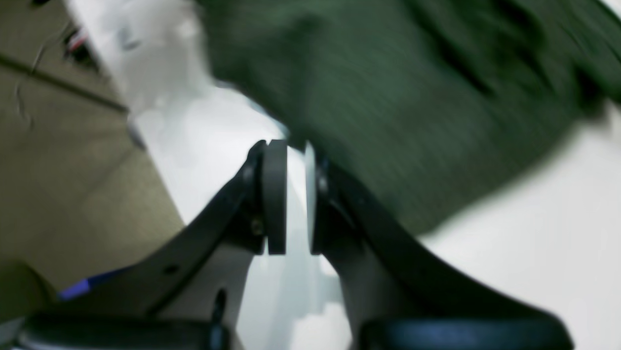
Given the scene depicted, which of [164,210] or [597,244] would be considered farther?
[164,210]

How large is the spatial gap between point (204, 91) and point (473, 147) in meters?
0.172

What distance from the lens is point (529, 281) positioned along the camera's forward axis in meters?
0.152

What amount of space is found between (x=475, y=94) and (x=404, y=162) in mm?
61

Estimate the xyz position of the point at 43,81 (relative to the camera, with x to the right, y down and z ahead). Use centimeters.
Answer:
(-102.8, -36.0, 101.0)

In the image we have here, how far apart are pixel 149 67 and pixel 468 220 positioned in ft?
0.759

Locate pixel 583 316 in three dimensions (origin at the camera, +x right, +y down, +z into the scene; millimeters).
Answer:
(149, 77, 147)

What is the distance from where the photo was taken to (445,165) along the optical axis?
0.155m

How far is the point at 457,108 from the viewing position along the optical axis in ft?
0.516

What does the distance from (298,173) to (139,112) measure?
0.122 metres

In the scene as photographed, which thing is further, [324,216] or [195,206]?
[195,206]

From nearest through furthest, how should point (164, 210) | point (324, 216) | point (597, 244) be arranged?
point (324, 216) → point (597, 244) → point (164, 210)

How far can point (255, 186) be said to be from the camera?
0.091m

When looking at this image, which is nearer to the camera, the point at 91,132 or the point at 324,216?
the point at 324,216

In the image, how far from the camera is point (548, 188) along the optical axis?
15.4 centimetres

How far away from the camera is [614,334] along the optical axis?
14.4 cm

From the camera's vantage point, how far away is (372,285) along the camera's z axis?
0.213 feet

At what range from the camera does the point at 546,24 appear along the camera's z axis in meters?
0.158

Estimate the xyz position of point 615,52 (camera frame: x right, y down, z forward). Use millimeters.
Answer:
(172, -69, 151)

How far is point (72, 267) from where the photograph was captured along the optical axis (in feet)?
3.023

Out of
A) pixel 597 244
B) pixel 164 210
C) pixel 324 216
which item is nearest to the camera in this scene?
pixel 324 216

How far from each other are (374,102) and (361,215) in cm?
9.6

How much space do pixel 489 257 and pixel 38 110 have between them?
1.443 m
